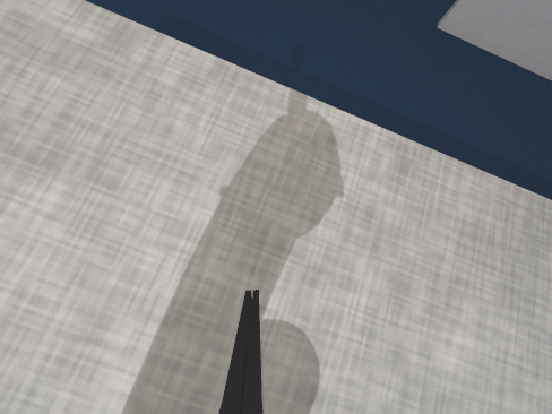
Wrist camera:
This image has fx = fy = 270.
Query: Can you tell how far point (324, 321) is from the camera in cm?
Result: 21.6
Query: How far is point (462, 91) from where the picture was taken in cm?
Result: 145.1
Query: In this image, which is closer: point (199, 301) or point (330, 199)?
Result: point (199, 301)
